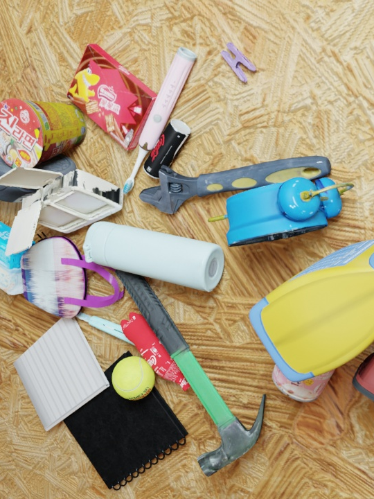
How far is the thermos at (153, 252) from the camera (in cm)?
89.6
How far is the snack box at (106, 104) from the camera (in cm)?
89.5
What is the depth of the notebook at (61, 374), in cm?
112.2
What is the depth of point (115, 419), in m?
1.058
